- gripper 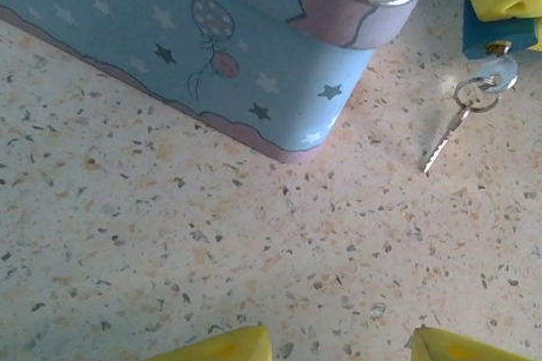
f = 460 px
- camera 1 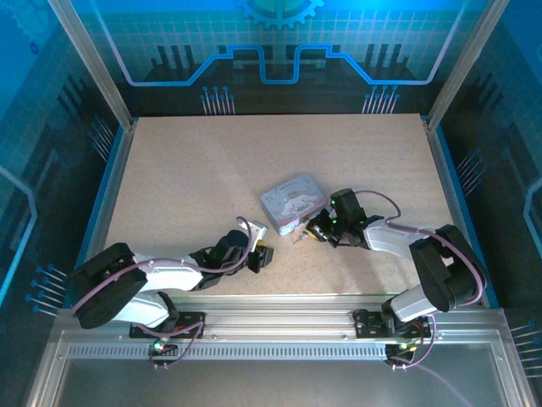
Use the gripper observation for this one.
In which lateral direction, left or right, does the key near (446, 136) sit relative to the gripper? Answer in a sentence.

Relative to the end effector, the key near (446, 136) falls on the right.

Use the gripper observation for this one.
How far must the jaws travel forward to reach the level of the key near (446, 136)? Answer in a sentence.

The fingertips would come level with the key near (446, 136) after a forward move of 0.098 m.

